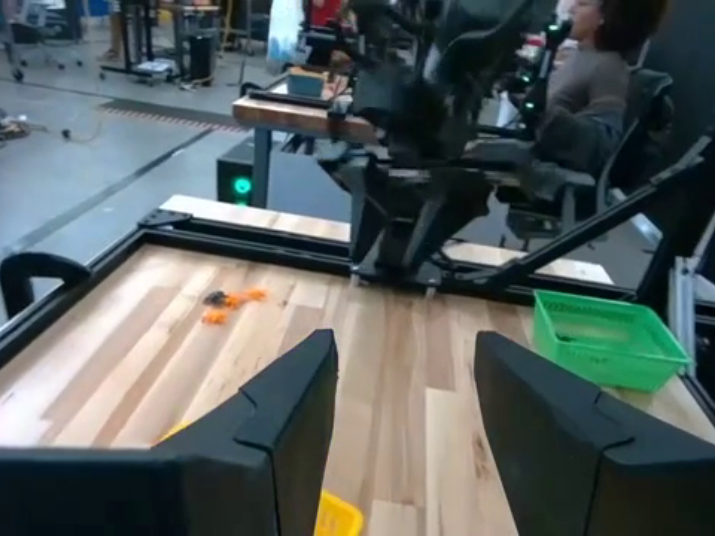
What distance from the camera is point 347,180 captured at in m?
0.400

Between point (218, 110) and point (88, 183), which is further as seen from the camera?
point (218, 110)

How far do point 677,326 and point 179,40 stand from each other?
5791 millimetres

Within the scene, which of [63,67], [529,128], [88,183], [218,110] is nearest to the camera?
[529,128]

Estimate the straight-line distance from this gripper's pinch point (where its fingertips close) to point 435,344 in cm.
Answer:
48.4

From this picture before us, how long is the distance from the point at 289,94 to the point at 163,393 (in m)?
1.516

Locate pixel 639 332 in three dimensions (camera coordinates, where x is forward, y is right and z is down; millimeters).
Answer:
(600, 358, 82)

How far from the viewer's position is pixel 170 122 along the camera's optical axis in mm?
4413

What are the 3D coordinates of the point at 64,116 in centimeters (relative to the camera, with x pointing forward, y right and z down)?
(416.8, -250.8, -129.5)

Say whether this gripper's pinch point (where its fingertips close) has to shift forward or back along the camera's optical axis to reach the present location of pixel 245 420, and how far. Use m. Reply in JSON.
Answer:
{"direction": "back", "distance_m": 0.045}

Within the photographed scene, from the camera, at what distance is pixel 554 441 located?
0.070 m

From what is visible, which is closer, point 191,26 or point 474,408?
point 474,408

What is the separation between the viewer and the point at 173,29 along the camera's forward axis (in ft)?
18.060

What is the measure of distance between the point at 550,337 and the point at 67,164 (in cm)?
356.5

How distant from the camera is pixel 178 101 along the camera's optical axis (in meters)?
5.041

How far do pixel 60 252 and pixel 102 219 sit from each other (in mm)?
390

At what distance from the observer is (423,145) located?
35.7 centimetres

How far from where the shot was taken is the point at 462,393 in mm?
508

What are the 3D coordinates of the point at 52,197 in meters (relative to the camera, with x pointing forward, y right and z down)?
(2.808, -1.759, -0.408)

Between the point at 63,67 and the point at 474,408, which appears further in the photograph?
the point at 63,67

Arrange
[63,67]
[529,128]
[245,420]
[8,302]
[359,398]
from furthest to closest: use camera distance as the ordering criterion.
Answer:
[63,67]
[529,128]
[8,302]
[359,398]
[245,420]

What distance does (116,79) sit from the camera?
5.357 m

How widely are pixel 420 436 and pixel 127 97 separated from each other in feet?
17.886

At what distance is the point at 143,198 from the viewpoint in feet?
9.630

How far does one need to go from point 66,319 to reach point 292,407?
1.852 feet

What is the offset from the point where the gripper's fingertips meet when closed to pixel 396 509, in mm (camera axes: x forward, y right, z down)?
(271, 19, 173)

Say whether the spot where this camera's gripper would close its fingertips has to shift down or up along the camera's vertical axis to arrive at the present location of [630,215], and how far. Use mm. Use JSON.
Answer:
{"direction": "up", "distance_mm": 87}
